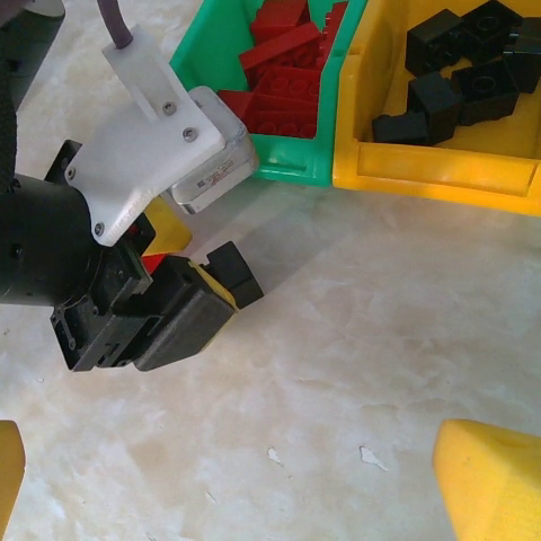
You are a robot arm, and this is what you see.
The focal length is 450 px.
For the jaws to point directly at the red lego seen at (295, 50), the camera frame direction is up.
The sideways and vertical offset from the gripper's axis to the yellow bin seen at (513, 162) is 5.9 inches right and 1.0 inches up.
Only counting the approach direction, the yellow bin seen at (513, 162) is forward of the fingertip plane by 6.4 inches.
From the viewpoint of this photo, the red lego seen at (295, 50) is 13.4 inches away.
